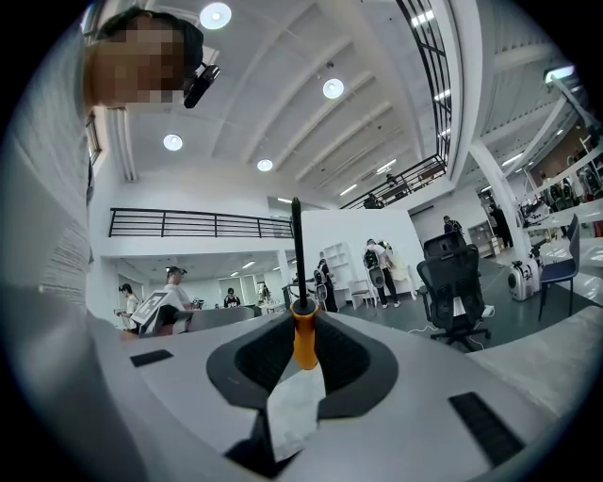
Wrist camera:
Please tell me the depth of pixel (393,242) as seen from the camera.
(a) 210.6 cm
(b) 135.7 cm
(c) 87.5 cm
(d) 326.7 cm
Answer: d
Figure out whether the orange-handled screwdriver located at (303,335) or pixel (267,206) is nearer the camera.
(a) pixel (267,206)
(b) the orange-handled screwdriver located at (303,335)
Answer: b
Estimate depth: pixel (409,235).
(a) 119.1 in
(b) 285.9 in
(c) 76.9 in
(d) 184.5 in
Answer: a
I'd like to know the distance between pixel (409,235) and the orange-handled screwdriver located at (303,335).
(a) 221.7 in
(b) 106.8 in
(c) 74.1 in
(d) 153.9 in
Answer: d
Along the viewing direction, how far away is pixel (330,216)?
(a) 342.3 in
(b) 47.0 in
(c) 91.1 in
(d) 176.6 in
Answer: d
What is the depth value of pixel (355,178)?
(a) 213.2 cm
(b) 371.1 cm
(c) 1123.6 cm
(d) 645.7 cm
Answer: d
